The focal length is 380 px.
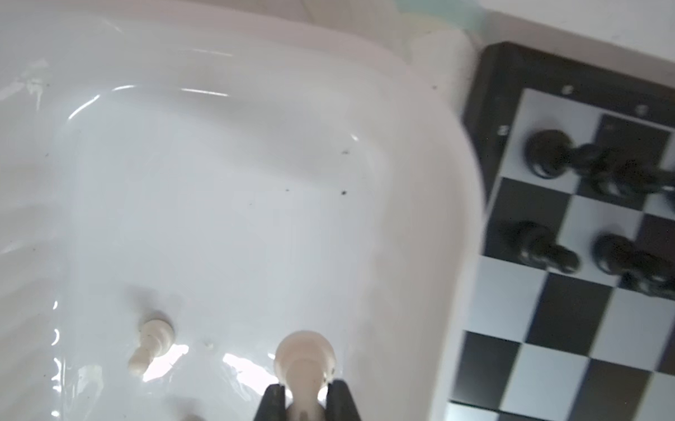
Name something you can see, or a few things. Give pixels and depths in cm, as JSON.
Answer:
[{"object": "white rook", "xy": [305, 357], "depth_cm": 10.7}]

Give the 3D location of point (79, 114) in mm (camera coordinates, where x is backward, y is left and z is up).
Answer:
(-142, 103, 36)

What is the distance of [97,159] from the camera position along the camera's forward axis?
14.9 centimetres

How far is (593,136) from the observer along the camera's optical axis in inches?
6.22

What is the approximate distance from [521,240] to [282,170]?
0.102 metres

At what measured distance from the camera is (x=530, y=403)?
0.598 ft

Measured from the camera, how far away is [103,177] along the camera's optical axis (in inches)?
5.95

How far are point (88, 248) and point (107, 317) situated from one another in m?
0.031

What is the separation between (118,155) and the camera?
15.0 centimetres

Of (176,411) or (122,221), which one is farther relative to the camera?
(176,411)

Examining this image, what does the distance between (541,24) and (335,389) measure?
0.520ft

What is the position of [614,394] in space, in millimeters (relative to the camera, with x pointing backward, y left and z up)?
(-186, -124, -77)

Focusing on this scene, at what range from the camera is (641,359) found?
183mm

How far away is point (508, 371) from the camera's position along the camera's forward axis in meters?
0.177

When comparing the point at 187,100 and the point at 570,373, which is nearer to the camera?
the point at 187,100

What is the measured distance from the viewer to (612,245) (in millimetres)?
164

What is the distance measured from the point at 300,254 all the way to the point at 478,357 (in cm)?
8.9
